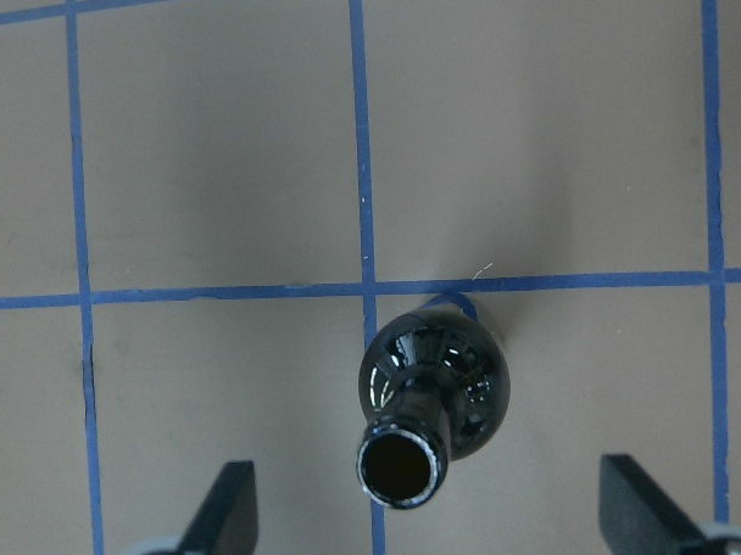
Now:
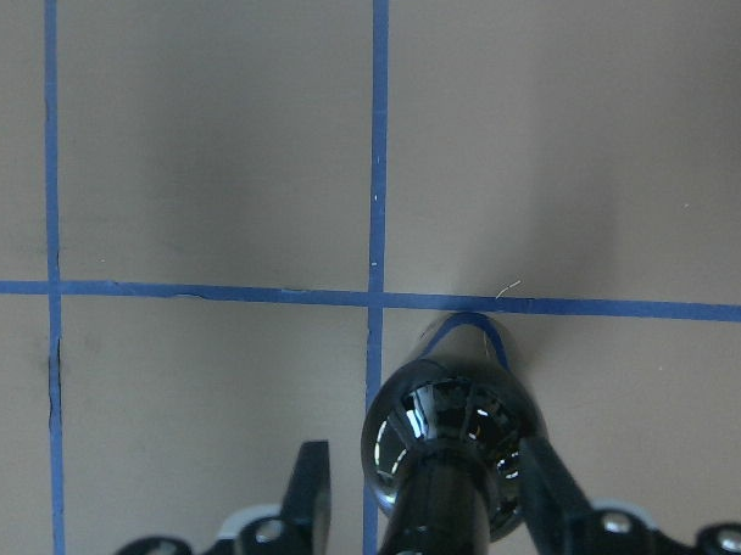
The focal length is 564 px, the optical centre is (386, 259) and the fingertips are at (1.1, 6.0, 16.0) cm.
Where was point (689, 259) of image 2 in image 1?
[635, 234]
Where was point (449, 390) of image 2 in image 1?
[425, 335]
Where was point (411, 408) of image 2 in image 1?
[394, 352]
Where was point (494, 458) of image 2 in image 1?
[463, 383]
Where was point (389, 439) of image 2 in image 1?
[378, 379]
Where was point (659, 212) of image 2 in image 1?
[607, 195]
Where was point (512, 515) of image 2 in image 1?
[479, 432]
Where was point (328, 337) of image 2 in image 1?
[329, 325]
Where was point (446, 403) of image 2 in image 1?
[423, 344]
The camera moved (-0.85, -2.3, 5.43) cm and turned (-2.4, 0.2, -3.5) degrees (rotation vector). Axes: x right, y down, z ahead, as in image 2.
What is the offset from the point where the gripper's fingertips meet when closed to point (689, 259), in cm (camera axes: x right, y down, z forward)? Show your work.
In image 1: (635, 234)
Lens distortion: small
Without the rotation = (635, 234) rotated by (2.4, -0.2, 3.5) degrees = (635, 226)
Parallax in x = 635 - 689 = -54 px
Pixels from centre = 635 - 386 = 249 px
Depth = (focal length × move right - pixels from centre × move ahead) / parallax = (564 × (-0.85) - 249 × 5.43) / (-54) = (-479.4 - 1352.07) / (-54) = -1831.47 / (-54) = 33.9 cm
Right of the camera = (x - centre x) × depth / focal length = (689 - 386) × 33.9 / 564 = 18.2 cm
Down from the camera = (y - centre y) × depth / focal length = (259 - 259) × 33.9 / 564 = 0.0 cm
From the fingertips = (right, down, depth) - fingertips = (18.2, 0.0, 33.9) - (1.1, 6.0, 16.0) = (17.1, -6.0, 17.9) cm
Between the fingers? no
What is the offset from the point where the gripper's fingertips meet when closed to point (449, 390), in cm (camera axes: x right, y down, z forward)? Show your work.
In image 1: (425, 335)
Lens distortion: small
Without the rotation = (425, 335) rotated by (2.4, -0.2, 3.5) degrees = (419, 313)
Parallax in y = 313 - 390 = -77 px
Pixels from centre = 313 - 259 = 54 px
Depth = (focal length × move down - pixels from centre × move ahead) / parallax = (564 × (-2.3) - 54 × 5.43) / (-77) = (-1297.2 - 293.22) / (-77) = -1590.42 / (-77) = 20.7 cm
Right of the camera = (x - centre x) × depth / focal length = (449 - 386) × 20.7 / 564 = 2.3 cm
Down from the camera = (y - centre y) × depth / focal length = (390 - 259) × 20.7 / 564 = 4.8 cm
From the fingertips = (right, down, depth) - fingertips = (2.3, 4.8, 20.7) - (1.1, 6.0, 16.0) = (1.2, -1.2, 4.7) cm
Between the fingers? no
